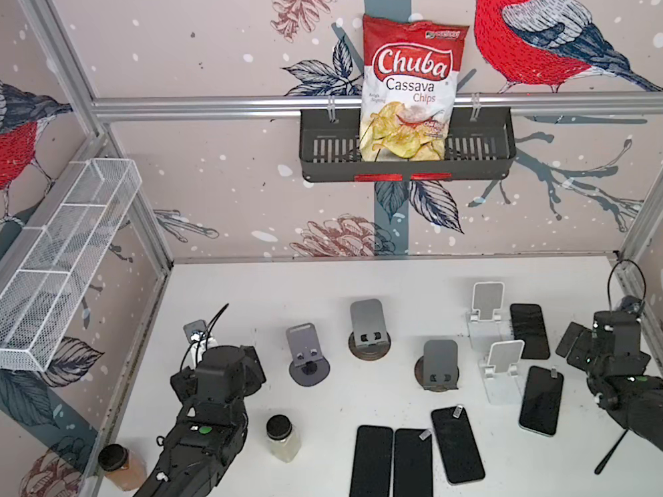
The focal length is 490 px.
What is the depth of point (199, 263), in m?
1.26
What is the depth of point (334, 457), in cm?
90.1
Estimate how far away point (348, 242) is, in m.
1.25
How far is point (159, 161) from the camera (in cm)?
107.4
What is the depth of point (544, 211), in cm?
118.6
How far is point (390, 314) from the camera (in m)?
1.12
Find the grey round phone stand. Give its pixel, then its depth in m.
(310, 367), 1.020 m
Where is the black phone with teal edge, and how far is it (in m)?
(539, 412), 1.118 m
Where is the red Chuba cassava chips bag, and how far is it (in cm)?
(405, 113), 87.4 cm
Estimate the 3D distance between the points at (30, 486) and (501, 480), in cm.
79.7
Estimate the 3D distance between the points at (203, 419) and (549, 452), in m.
0.62
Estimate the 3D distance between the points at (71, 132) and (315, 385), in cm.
68.6
